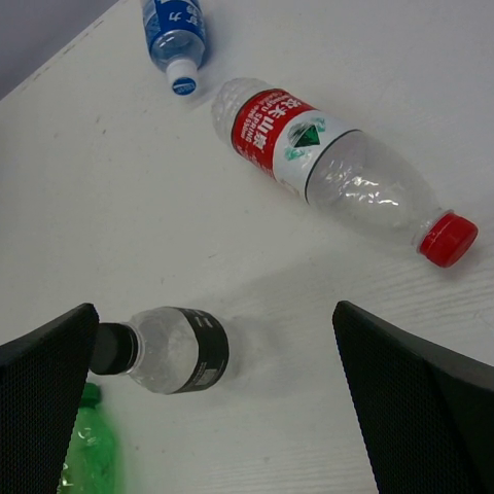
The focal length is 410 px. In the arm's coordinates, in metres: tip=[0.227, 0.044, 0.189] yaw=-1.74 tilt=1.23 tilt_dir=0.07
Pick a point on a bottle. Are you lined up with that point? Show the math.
Bottle: pixel (317, 154)
Spot straight below the gripper: (359, 335)
Error right in the image: about 0.001 m
Error up in the image: about 0.118 m
Image right, in the arm's axes = (cos(yaw), sin(yaw)) = (cos(-1.74), sin(-1.74)) = (-0.168, -0.986)
Image up, in the arm's axes = (-sin(yaw), cos(yaw)) = (0.986, -0.168)
Move = error right * image right + error up * image up = 0.001 * (-0.168, -0.986) + 0.118 * (0.986, -0.168) = (0.116, -0.021) m
Goal = tip + move = (0.227, 0.044) + (0.116, -0.021) = (0.343, 0.023) m
Distance to move = sqrt(0.116^2 + (-0.021)^2) = 0.118 m
Lined up (within 0.02 m)? 0.118 >= 0.02, so no
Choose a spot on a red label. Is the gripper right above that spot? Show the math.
Red label: pixel (259, 122)
Spot straight below the gripper: (359, 335)
Error right in the image: about -0.041 m
Error up in the image: about 0.157 m
Image right, in the arm's axes = (cos(yaw), sin(yaw)) = (cos(-1.74), sin(-1.74)) = (-0.168, -0.986)
Image up, in the arm's axes = (-sin(yaw), cos(yaw)) = (0.986, -0.168)
Move = error right * image right + error up * image up = -0.041 * (-0.168, -0.986) + 0.157 * (0.986, -0.168) = (0.162, 0.014) m
Goal = tip + move = (0.227, 0.044) + (0.162, 0.014) = (0.389, 0.058) m
Distance to move = sqrt(0.162^2 + 0.014^2) = 0.163 m
Lined up (within 0.02 m)? 0.163 >= 0.02, so no
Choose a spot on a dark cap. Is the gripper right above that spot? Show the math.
Dark cap: pixel (115, 342)
Spot straight below the gripper: (359, 335)
Error right in the image: about -0.104 m
Error up in the image: about -0.008 m
Image right, in the arm's axes = (cos(yaw), sin(yaw)) = (cos(-1.74), sin(-1.74)) = (-0.168, -0.986)
Image up, in the arm's axes = (-sin(yaw), cos(yaw)) = (0.986, -0.168)
Move = error right * image right + error up * image up = -0.104 * (-0.168, -0.986) + (-0.008) * (0.986, -0.168) = (0.010, 0.104) m
Goal = tip + move = (0.227, 0.044) + (0.010, 0.104) = (0.237, 0.148) m
Distance to move = sqrt(0.010^2 + 0.104^2) = 0.104 m
Lined up (within 0.02 m)? 0.104 >= 0.02, so no
